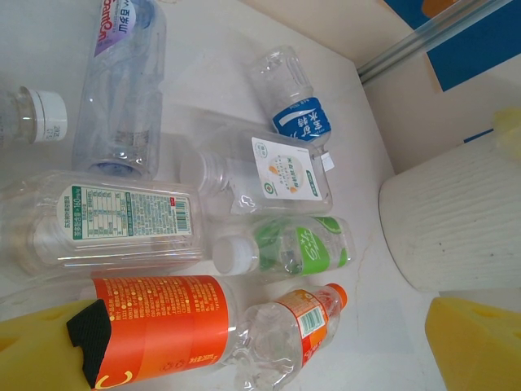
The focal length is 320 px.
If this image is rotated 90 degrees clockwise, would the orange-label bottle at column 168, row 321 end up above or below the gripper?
Above
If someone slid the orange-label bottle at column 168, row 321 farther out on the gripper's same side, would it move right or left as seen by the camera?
Left
